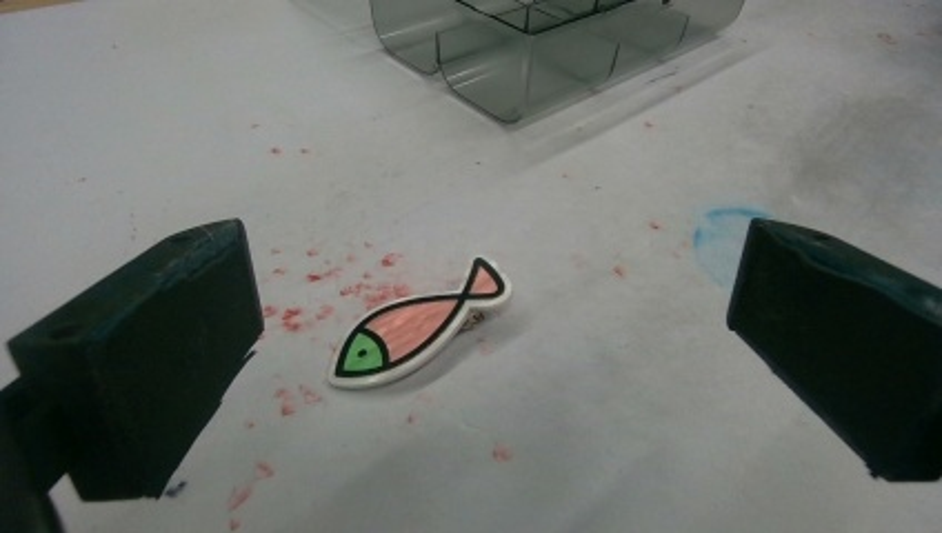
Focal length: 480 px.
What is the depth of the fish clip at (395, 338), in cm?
13.8
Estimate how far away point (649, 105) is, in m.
0.238
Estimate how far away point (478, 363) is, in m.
0.138
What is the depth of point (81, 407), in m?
0.054
